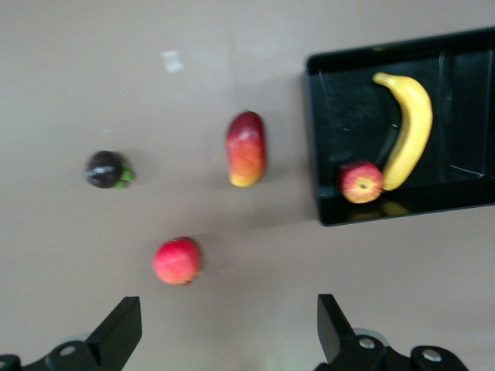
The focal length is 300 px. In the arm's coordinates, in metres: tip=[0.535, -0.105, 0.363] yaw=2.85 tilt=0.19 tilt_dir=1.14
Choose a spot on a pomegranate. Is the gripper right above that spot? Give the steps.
Pomegranate: at (178, 259)
Spot straight below the gripper: (248, 172)
Error right in the image ≈ -0.120 m
Error up in the image ≈ -0.145 m
Image right, in the arm's axes = (cos(yaw), sin(yaw)) = (cos(2.85), sin(2.85)) = (-0.958, 0.287)
Image up, in the arm's axes = (-sin(yaw), cos(yaw)) = (-0.287, -0.958)
Move = error right * image right + error up * image up = -0.120 * (-0.958, 0.287) + (-0.145) * (-0.287, -0.958) = (0.157, 0.104) m
Goal = tip + move = (0.535, -0.105) + (0.157, 0.104) = (0.692, -0.001) m
Distance to move = sqrt(0.157^2 + 0.104^2) = 0.188 m
Lined up (within 0.02 m)? 0.188 >= 0.02, so no
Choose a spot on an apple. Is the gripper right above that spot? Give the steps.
Apple: at (360, 179)
Spot straight below the gripper: (248, 172)
Error right in the image ≈ 0.173 m
Error up in the image ≈ -0.012 m
Image right, in the arm's axes = (cos(yaw), sin(yaw)) = (cos(2.85), sin(2.85)) = (-0.958, 0.287)
Image up, in the arm's axes = (-sin(yaw), cos(yaw)) = (-0.287, -0.958)
Move = error right * image right + error up * image up = 0.173 * (-0.958, 0.287) + (-0.012) * (-0.287, -0.958) = (-0.162, 0.061) m
Goal = tip + move = (0.535, -0.105) + (-0.162, 0.061) = (0.373, -0.044) m
Distance to move = sqrt((-0.162)^2 + 0.061^2) = 0.173 m
Lined up (within 0.02 m)? 0.173 >= 0.02, so no
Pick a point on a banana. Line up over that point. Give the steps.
Banana: at (410, 93)
Spot straight below the gripper: (248, 172)
Error right in the image ≈ 0.249 m
Error up in the image ≈ 0.116 m
Image right, in the arm's axes = (cos(yaw), sin(yaw)) = (cos(2.85), sin(2.85)) = (-0.958, 0.287)
Image up, in the arm's axes = (-sin(yaw), cos(yaw)) = (-0.287, -0.958)
Move = error right * image right + error up * image up = 0.249 * (-0.958, 0.287) + 0.116 * (-0.287, -0.958) = (-0.272, -0.040) m
Goal = tip + move = (0.535, -0.105) + (-0.272, -0.040) = (0.263, -0.145) m
Distance to move = sqrt((-0.272)^2 + (-0.040)^2) = 0.275 m
Lined up to begin with (within 0.02 m)? 0.275 >= 0.02, so no
